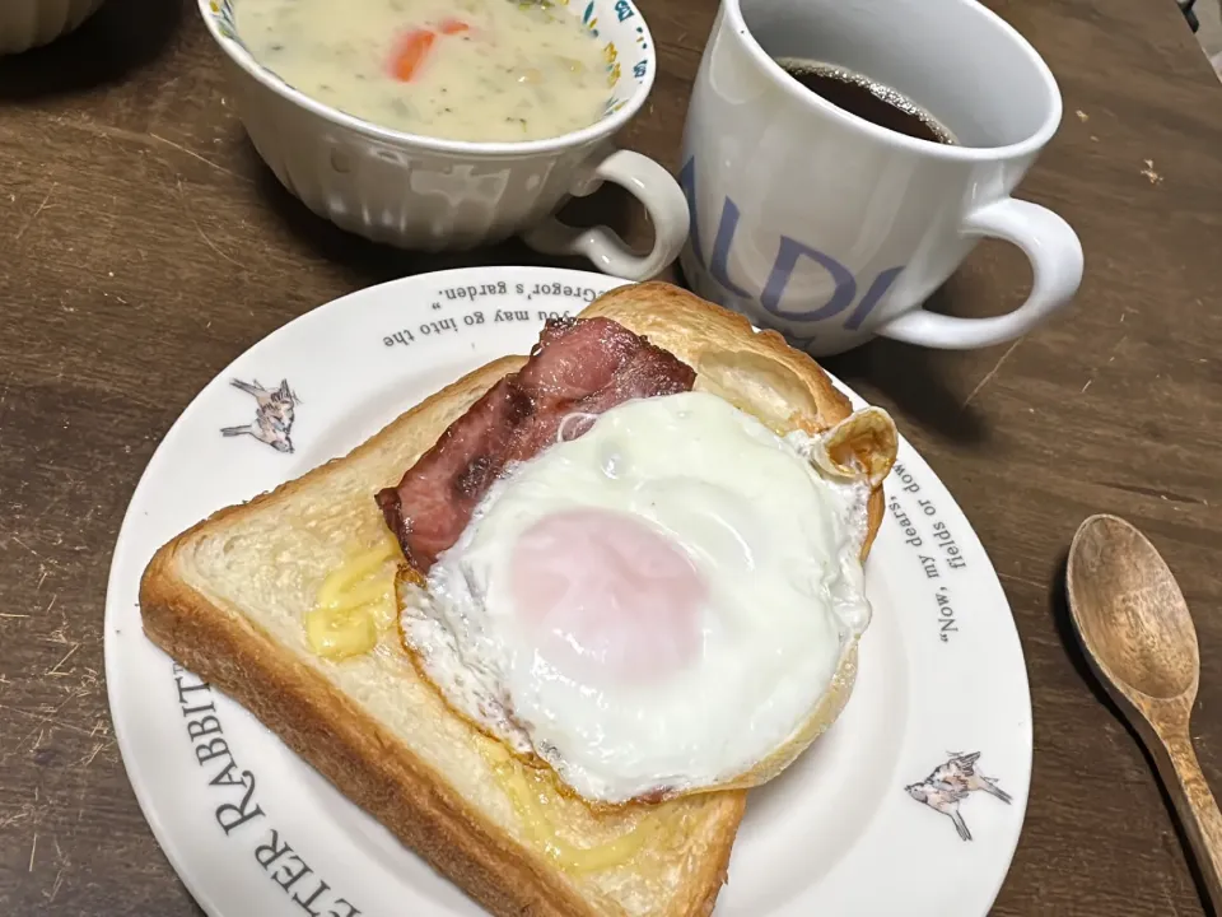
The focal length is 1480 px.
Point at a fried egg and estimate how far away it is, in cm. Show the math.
Position in the image: (649, 597)
Opposite edges: (435, 685), (863, 510)
Size in the image = √((863 - 435)² + (685 - 510)²) = 462 px
Actual size ≈ 9.2 cm
Depth = focal length · actual size / size in the image = 1480 · 9.2 / 462 = 29.5 cm
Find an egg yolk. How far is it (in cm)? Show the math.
Position in the image: (606, 597)
Opposite edges: (517, 541), (698, 651)
Size in the image = √((698 - 517)² + (651 - 541)²) = 212 px
Actual size ≈ 4.2 cm
Depth = focal length · actual size / size in the image = 1480 · 4.2 / 212 = 29.3 cm
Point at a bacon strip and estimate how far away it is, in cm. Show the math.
Position in the image: (522, 424)
Opposite edges: (390, 526), (642, 338)
Size in the image = √((642 - 390)² + (526 - 338)²) = 314 px
Actual size ≈ 6.6 cm
Depth = focal length · actual size / size in the image = 1480 · 6.6 / 314 = 31.1 cm
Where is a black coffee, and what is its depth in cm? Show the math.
Position in the image: (867, 99)
Opposite edges: (777, 59), (956, 142)
Size in the image = √((956 - 777)² + (142 - 59)²) = 197 px
Actual size ≈ 5.0 cm
Depth = focal length · actual size / size in the image = 1480 · 5.0 / 197 = 37.6 cm
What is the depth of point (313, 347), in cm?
33.2
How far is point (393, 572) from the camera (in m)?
0.305
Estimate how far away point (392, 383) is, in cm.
33.9
